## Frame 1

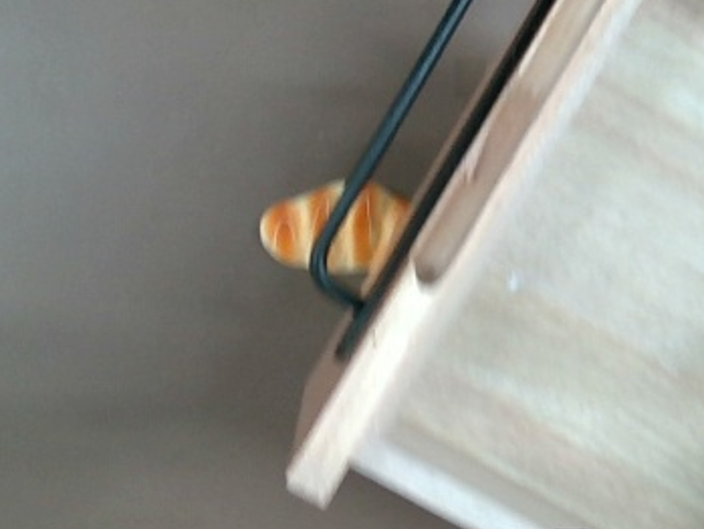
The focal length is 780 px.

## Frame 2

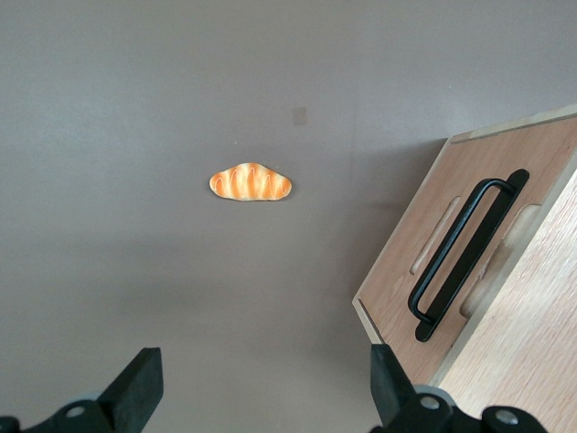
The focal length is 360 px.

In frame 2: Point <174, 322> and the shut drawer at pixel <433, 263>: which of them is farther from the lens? Point <174, 322> is the more distant one.
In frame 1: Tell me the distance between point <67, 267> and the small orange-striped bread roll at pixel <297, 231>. About 17.3 cm apart.
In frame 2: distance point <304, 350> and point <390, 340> Around 24.7 cm.
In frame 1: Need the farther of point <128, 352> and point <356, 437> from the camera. That would be point <128, 352>.
